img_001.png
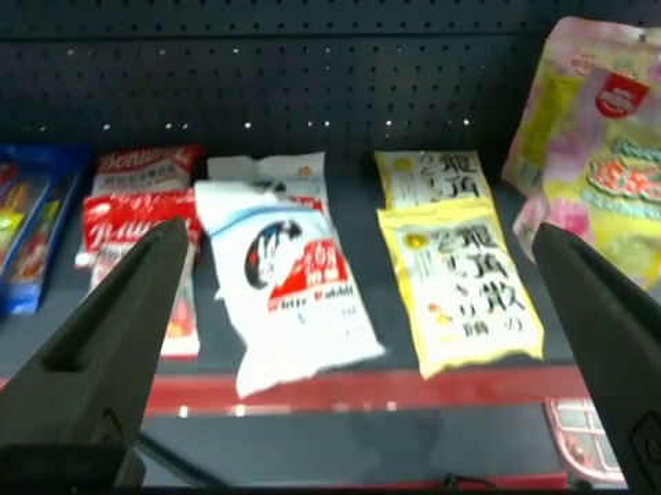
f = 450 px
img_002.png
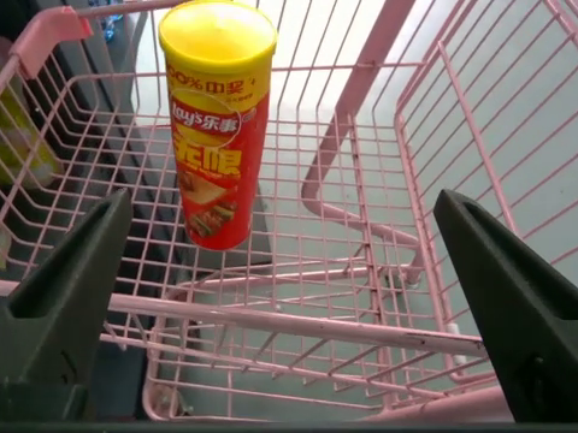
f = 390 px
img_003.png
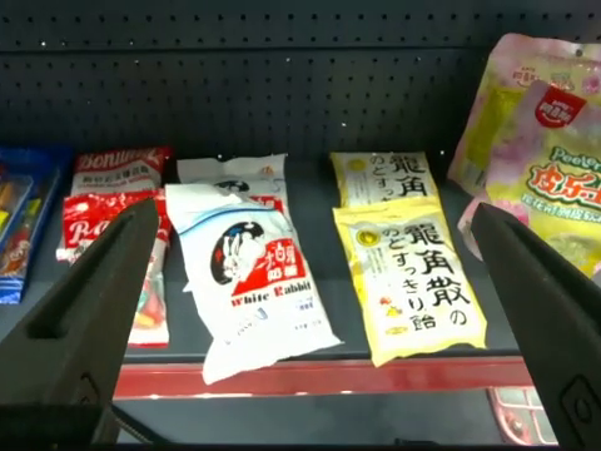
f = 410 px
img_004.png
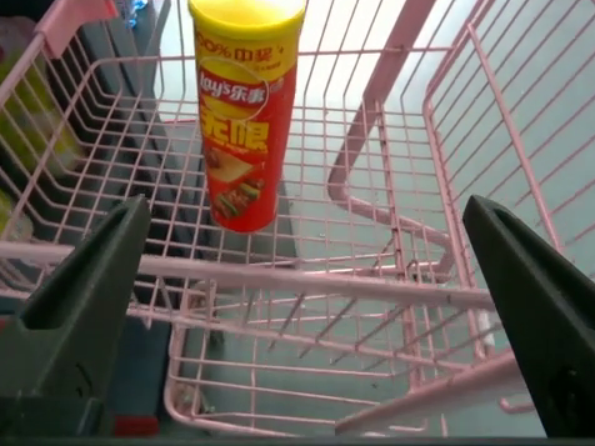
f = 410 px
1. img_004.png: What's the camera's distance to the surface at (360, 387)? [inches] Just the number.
34.9
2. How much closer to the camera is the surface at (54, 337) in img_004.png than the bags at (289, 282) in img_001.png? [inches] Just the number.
13.2
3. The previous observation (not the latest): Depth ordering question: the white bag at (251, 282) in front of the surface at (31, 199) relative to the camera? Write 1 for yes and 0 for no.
1
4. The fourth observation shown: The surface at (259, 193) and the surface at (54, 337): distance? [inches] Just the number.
10.4
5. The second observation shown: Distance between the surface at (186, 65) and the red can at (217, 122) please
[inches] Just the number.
1.6
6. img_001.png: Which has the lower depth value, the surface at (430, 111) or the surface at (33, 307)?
surface at (33, 307)
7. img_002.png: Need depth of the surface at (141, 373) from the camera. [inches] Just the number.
28.0
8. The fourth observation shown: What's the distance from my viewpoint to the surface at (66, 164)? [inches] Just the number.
19.7
